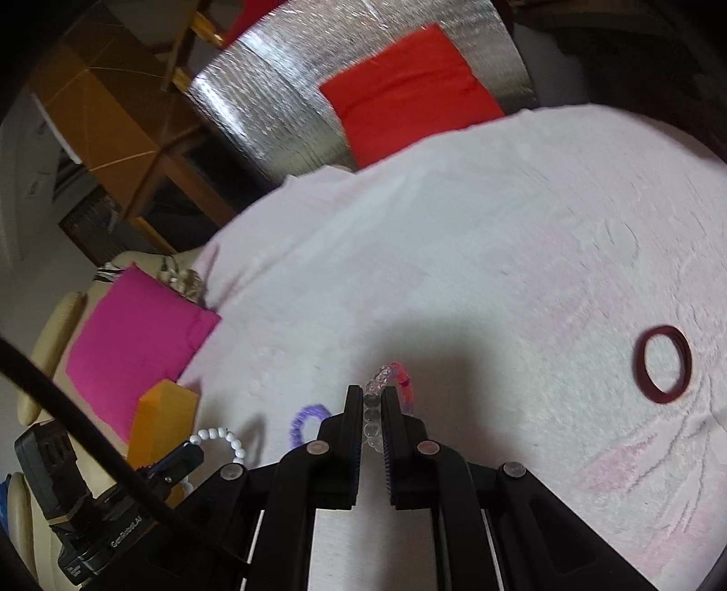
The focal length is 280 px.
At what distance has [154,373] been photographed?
1.480 feet

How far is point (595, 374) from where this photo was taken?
0.416 ft

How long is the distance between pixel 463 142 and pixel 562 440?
1.554 ft

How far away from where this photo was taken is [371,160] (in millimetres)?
605

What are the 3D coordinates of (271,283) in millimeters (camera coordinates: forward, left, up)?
(466, 169, 63)

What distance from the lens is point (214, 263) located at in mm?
601

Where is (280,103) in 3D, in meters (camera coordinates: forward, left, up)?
(0.678, 0.285, 0.705)

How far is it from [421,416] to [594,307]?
5.75 inches

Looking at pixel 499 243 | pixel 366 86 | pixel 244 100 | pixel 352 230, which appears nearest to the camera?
pixel 499 243

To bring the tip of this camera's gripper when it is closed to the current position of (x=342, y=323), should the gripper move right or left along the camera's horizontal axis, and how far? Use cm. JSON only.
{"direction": "left", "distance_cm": 2.7}

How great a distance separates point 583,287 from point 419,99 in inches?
24.44

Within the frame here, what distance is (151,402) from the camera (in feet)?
1.339

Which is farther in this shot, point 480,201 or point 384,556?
point 480,201

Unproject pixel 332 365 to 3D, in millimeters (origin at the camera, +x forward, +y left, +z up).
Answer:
(260, 33, -43)

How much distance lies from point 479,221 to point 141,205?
1140mm

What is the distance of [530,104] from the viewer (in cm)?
57.0

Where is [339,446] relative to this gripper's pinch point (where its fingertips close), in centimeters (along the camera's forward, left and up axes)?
(-4.5, 1.0, -0.4)

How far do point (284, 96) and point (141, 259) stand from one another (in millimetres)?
787

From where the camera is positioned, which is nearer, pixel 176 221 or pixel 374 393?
pixel 374 393

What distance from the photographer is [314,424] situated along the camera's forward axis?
0.230 metres

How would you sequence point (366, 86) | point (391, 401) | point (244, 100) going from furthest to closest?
point (244, 100) → point (366, 86) → point (391, 401)

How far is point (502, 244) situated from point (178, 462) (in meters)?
0.326

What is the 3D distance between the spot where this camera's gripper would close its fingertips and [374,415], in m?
0.011

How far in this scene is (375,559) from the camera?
132 mm

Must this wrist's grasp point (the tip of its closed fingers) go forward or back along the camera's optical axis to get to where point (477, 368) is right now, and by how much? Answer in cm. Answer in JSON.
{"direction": "forward", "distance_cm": 4.8}

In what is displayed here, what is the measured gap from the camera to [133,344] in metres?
0.452

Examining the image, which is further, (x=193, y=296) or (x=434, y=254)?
(x=193, y=296)
